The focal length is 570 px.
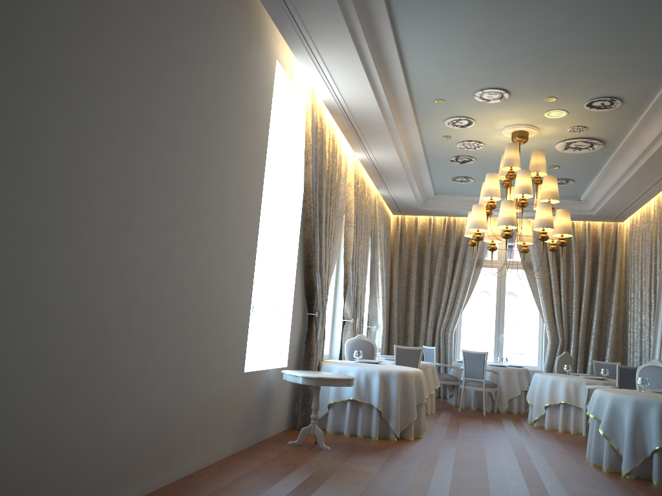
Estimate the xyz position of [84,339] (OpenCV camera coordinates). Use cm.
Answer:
(-142, 53, 330)

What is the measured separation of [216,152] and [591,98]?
15.8 ft

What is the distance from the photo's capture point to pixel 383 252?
11.8 metres

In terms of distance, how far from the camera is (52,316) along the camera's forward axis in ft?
9.97

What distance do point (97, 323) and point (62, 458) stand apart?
0.76 metres

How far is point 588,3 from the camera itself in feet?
16.8

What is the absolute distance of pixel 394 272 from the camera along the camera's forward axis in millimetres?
13212

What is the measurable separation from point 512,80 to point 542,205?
1.69 meters

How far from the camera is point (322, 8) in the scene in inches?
200

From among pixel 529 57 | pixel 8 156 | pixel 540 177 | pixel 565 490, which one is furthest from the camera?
pixel 540 177

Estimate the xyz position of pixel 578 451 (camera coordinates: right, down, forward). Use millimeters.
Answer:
(3133, 2576, 7264)

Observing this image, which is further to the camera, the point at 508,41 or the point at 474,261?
the point at 474,261

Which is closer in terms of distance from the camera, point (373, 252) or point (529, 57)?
point (529, 57)

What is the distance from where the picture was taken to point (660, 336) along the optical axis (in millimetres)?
8843

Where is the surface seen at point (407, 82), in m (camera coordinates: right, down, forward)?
(0.94, -2.03, 7.01)

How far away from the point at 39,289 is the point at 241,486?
2.34 metres

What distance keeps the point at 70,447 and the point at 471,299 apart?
1737cm

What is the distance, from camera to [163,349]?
4151mm

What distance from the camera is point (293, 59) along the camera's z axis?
6646 millimetres

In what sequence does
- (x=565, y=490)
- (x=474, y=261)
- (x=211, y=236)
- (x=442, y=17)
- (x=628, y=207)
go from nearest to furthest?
(x=211, y=236), (x=565, y=490), (x=442, y=17), (x=628, y=207), (x=474, y=261)

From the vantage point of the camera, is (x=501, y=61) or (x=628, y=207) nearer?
(x=501, y=61)

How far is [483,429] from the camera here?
8.39m

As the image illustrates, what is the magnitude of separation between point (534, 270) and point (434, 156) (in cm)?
435
